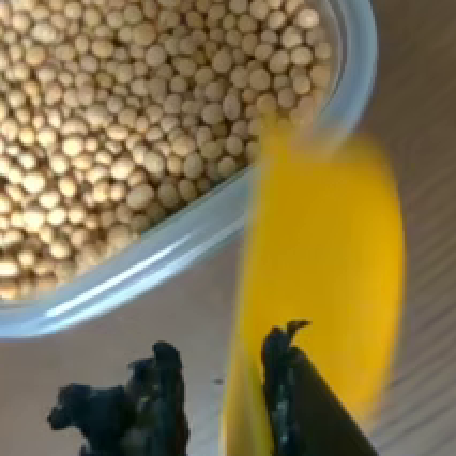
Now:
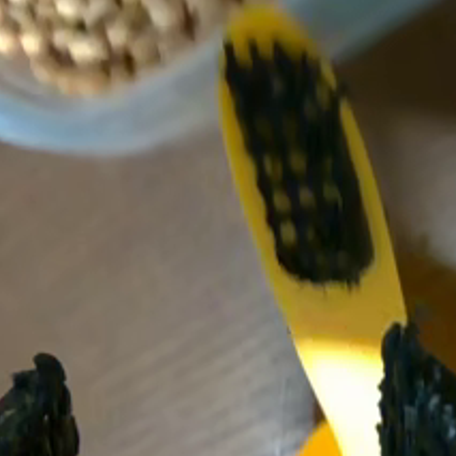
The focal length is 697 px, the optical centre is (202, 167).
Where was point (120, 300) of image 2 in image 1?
out of view
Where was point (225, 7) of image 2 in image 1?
[95, 244]
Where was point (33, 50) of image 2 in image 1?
out of view
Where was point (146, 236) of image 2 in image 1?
[22, 389]
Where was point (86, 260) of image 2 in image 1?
out of view
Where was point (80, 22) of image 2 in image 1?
out of view
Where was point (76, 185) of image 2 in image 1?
out of view
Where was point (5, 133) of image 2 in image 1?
out of view
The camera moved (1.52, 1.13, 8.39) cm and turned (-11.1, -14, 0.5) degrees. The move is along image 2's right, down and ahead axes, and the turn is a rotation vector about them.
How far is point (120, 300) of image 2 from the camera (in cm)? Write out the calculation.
Same point in image 1: out of view, so can't triangulate
Depth by eye ≈ 20.4 cm
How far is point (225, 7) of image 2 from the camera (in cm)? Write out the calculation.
Same point in image 1: (95, 244)
Lens distortion: small
With the camera's turn undone = (95, 244) rotated by (11.1, 14, -0.5) degrees = (267, 108)
Shift in y = 108 − 7 = 101 px
Pixels from centre = 108 − 167 = -59 px
Depth = (focal length × move down − pixels from centre × move ahead) ÷ shift = (697 × 1.13 − (-59) × 8.39) ÷ 101 = (787.61 − (-495.01)) ÷ 101 = 1282.62 ÷ 101 = 12.7 cm
